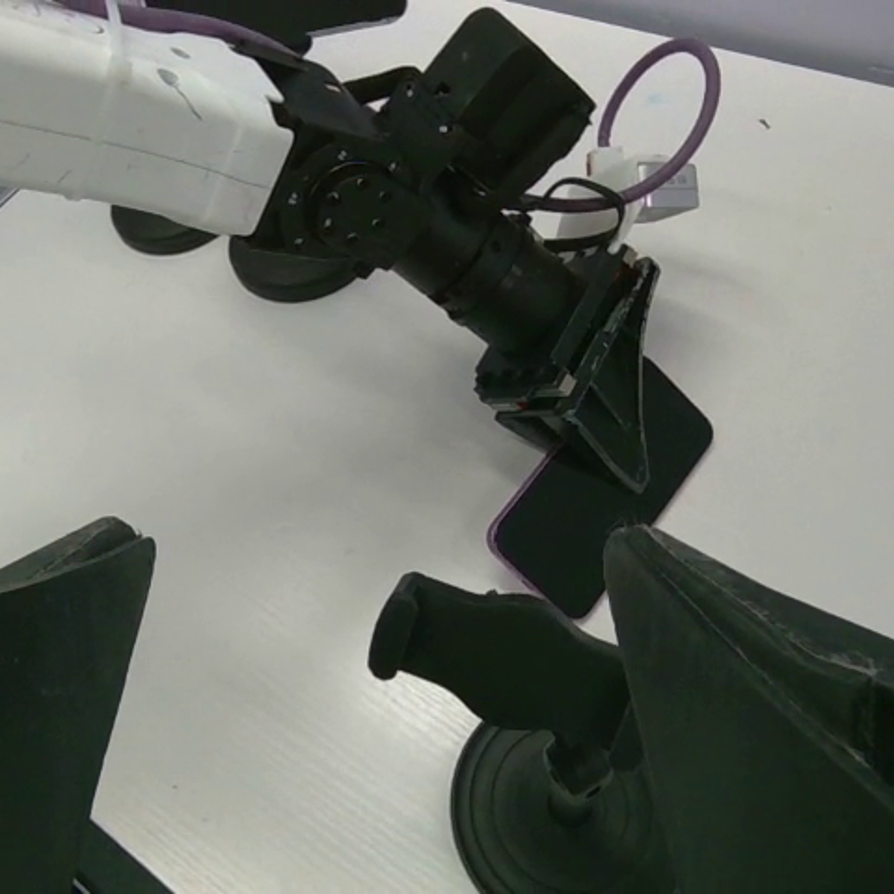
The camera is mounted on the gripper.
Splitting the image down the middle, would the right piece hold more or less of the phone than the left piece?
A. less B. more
B.
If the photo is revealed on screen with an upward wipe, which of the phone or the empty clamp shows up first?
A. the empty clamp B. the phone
A.
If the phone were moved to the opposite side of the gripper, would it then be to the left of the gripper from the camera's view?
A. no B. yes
B.
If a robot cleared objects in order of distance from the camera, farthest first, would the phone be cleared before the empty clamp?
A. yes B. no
A.
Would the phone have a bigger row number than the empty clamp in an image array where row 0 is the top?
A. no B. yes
A.
